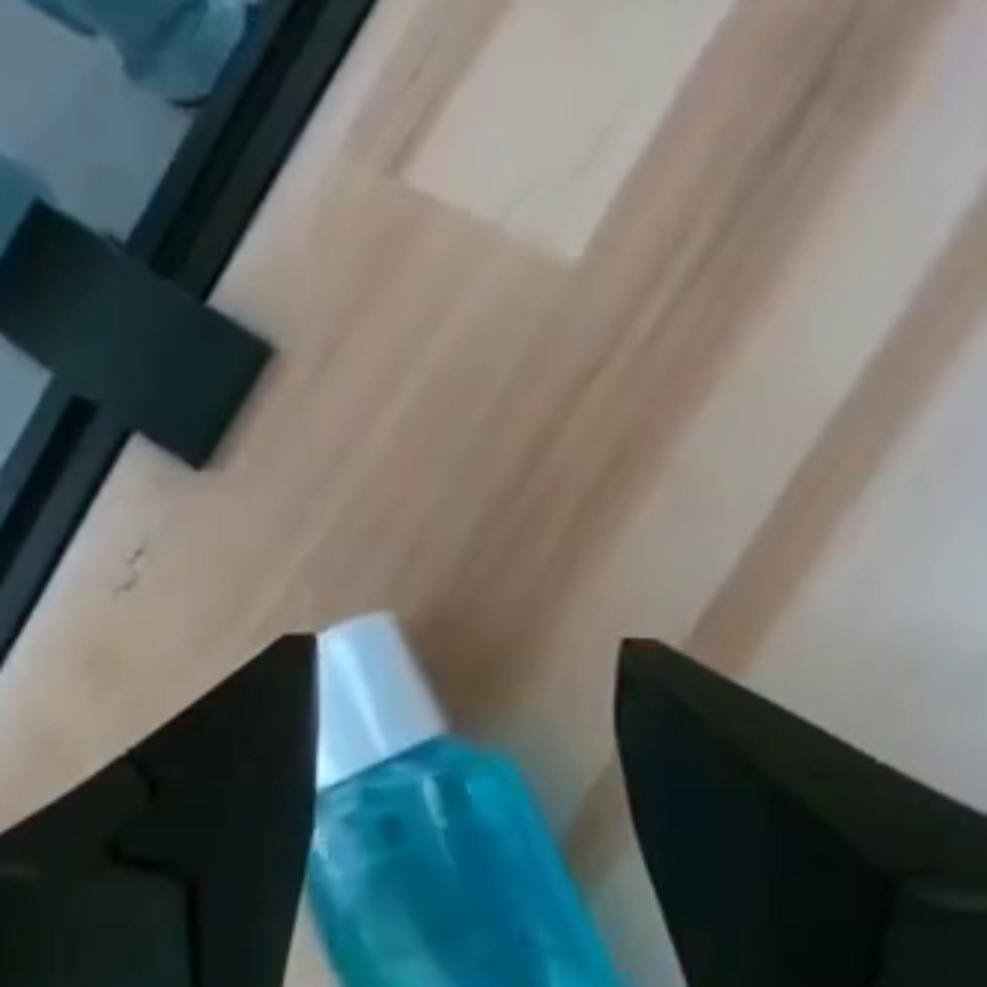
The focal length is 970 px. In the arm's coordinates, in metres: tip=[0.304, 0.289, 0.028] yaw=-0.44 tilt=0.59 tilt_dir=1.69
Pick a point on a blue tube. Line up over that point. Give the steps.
Blue tube: pixel (436, 866)
Spot straight below the gripper: (533, 665)
Offset right in the picture: about -0.009 m
Offset up in the picture: about -0.025 m
Picture right, in the arm's axes = (cos(yaw), sin(yaw)) = (cos(-0.44), sin(-0.44)) = (0.905, -0.426)
Picture up, in the arm's axes = (-sin(yaw), cos(yaw)) = (0.426, 0.905)
Move = offset right * picture right + offset up * picture up = -0.009 * (0.905, -0.426) + (-0.025) * (0.426, 0.905) = (-0.019, -0.019) m
Target = tip + move = (0.304, 0.289) + (-0.019, -0.019) = (0.285, 0.270) m
Distance to move = sqrt((-0.019)^2 + (-0.019)^2) = 0.027 m
Already lined up (within 0.02 m)? 0.027 >= 0.02, so no
